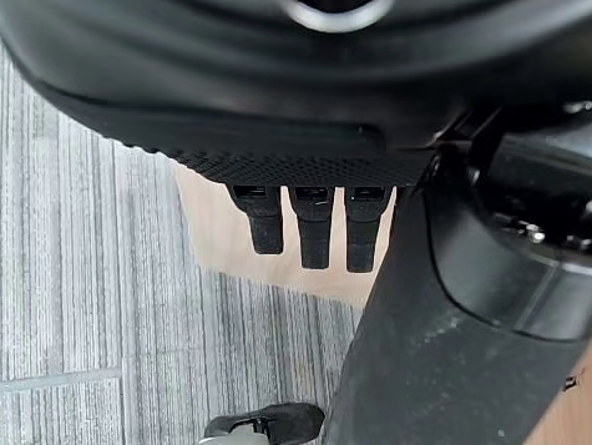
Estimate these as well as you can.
A string stretched from the surface at column 82, row 258 to the surface at column 42, row 39 would measure 682 millimeters.
In the depth comparison of the surface at column 42, row 39 and the surface at column 52, row 183, the closer one is the surface at column 42, row 39.
From the viewpoint of this photo, the surface at column 47, row 236 is 658 millimeters away.
The surface at column 82, row 258 lies at roughly 655 millimeters from the camera.
Depth-wise, of the surface at column 504, row 253 and the surface at column 50, row 237, the nearer is the surface at column 504, row 253.
Measured from the camera, the surface at column 444, row 143 is 61 millimeters away.
The straight-line distance between the surface at column 50, row 237 and the surface at column 47, row 236 is 4 millimeters.
The 3D distance between the surface at column 444, row 143 and the surface at column 504, row 253 comes to 23 millimeters.
